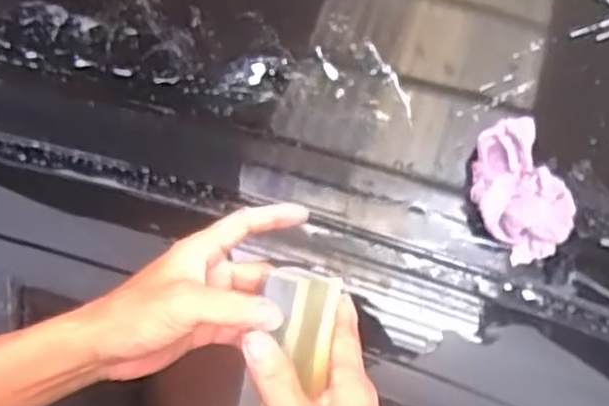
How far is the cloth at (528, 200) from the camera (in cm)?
66.8
